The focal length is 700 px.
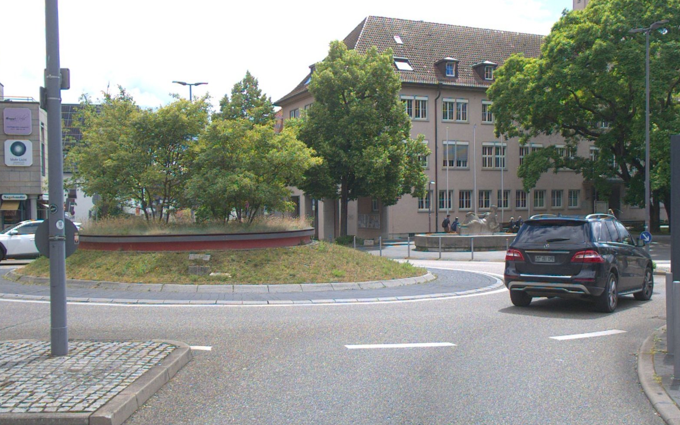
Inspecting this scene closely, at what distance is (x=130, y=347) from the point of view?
7679mm

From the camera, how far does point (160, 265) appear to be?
16769mm

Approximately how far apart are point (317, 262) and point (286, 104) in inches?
1820

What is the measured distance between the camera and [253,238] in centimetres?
1819

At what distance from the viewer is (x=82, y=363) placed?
271 inches

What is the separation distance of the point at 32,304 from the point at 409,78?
44.3m

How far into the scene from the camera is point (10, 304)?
13.7 metres

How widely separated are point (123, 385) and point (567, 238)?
8775mm

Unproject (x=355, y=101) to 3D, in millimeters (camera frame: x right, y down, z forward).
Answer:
(989, -6624, 43875)

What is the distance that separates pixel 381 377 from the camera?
279 inches

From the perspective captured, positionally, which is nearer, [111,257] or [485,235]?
[111,257]

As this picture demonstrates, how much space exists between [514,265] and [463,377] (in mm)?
6200

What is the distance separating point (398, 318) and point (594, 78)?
132 ft

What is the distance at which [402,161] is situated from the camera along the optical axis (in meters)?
42.2

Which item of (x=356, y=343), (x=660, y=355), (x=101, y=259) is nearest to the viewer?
(x=660, y=355)

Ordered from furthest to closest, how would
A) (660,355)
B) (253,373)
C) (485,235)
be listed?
(485,235) > (660,355) > (253,373)

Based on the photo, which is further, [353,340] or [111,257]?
[111,257]

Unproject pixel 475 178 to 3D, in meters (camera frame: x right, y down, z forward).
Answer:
(10.26, -2.45, 52.45)

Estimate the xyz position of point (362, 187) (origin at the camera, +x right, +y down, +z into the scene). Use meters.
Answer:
(1.39, -1.48, 42.68)

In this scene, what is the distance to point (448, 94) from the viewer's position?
5610 cm

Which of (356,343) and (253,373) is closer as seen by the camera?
(253,373)

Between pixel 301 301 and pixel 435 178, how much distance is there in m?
42.4

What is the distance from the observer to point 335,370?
7297 millimetres
